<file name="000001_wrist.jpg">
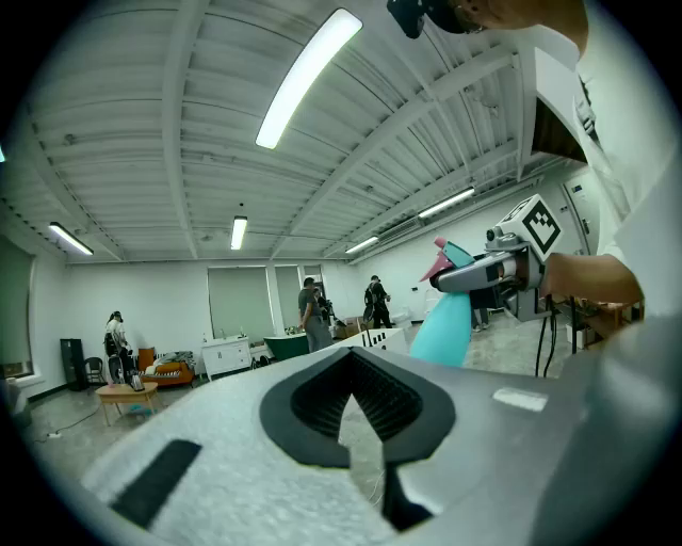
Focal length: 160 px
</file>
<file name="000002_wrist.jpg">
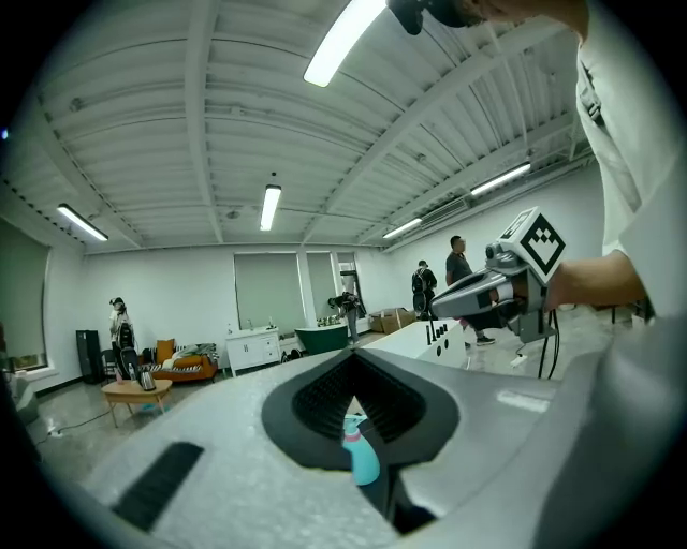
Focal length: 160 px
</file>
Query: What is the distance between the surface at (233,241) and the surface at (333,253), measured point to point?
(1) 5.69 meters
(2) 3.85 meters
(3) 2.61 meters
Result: (3) 2.61 meters
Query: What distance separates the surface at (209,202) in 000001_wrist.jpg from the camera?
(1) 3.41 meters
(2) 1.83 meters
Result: (2) 1.83 meters
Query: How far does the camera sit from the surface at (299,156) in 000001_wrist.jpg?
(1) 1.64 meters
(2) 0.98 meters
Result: (1) 1.64 meters
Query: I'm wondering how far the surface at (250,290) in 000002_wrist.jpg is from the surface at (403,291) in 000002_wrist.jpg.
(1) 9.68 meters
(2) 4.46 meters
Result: (2) 4.46 meters
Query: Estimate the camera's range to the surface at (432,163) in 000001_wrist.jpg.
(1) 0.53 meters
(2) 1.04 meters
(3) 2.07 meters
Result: (3) 2.07 meters
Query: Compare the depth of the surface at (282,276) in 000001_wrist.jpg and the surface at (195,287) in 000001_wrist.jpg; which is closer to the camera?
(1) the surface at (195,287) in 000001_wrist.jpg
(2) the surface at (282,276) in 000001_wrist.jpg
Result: (1) the surface at (195,287) in 000001_wrist.jpg
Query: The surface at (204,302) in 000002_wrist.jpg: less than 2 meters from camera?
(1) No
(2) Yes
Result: (1) No
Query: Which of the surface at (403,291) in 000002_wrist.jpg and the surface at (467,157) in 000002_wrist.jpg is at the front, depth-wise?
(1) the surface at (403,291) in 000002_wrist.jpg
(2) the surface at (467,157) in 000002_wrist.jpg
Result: (2) the surface at (467,157) in 000002_wrist.jpg
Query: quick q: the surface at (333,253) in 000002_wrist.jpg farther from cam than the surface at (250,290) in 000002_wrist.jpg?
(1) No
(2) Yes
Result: (2) Yes
